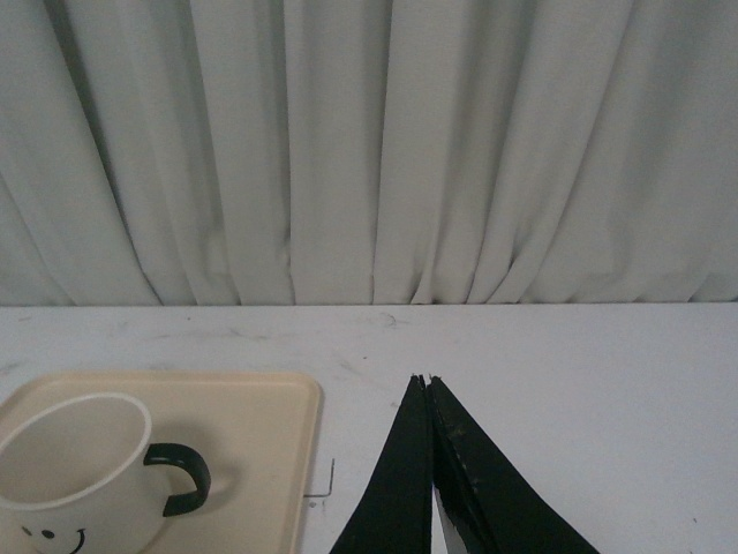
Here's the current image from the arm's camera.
How far apart, point to point, are the surface at (512,356) and the surface at (272,239)?
approx. 30.5 cm
Please compute the straight-line distance between the surface at (340,494) and the surface at (232,22).
approx. 40.9 cm
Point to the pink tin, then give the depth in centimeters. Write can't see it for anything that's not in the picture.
can't see it
Where in the image do you see the plate, and how far from the camera (in centimeters)? Write can't see it for anything that's not in the picture.
(254,428), 42.4 cm
